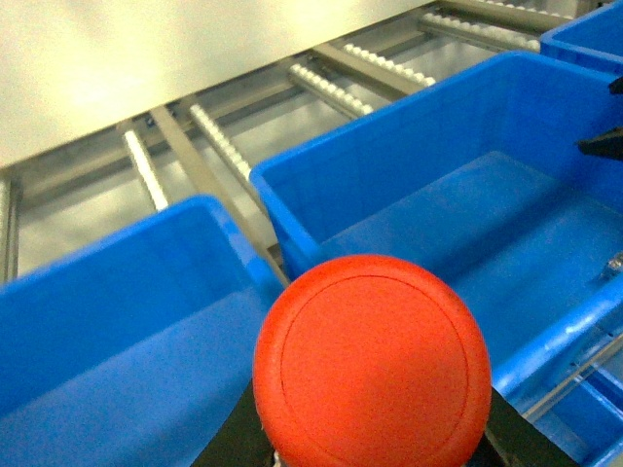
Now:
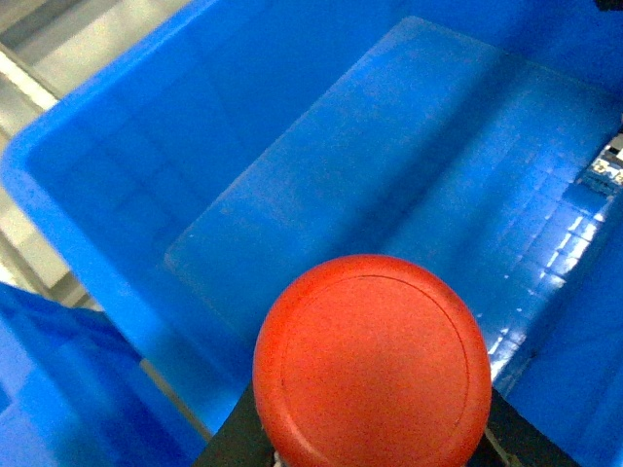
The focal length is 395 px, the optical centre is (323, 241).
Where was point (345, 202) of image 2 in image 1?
[422, 256]
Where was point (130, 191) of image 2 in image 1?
[295, 209]
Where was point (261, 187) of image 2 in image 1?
[367, 235]
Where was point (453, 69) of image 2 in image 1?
[520, 188]
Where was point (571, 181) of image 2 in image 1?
[596, 275]
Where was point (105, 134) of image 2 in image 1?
[297, 173]
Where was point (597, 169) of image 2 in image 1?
[613, 266]
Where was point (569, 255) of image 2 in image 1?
[584, 322]
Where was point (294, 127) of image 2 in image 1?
[397, 204]
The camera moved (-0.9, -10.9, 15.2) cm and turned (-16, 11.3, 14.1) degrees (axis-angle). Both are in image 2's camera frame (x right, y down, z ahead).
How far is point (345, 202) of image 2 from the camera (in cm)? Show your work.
Same point in image 1: (422, 256)
Lens distortion: small
Corrected for the turn = (422, 256) rotated by (16, -11.3, -14.1) degrees = (331, 130)
Shift in y = 130 - 202 = -72 px
Pixels from centre = 130 - 241 = -111 px
Depth = (focal length * move down - pixels from centre * move ahead) / shift = (395 * (-10.9) - (-111) * 15.2) / (-72) = (-4305.5 - (-1687.2)) / (-72) = -2618.3 / (-72) = 36.4 cm
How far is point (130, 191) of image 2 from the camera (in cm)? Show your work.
Same point in image 1: (295, 209)
Lens distortion: small
Corrected for the turn = (295, 209) rotated by (16, -11.3, -14.1) degrees = (188, 109)
Shift in y = 109 - 191 = -82 px
Pixels from centre = 109 - 241 = -132 px
Depth = (focal length * move down - pixels from centre * move ahead) / shift = (395 * (-10.9) - (-132) * 15.2) / (-82) = (-4305.5 - (-2006.4)) / (-82) = -2299.1 / (-82) = 28.0 cm
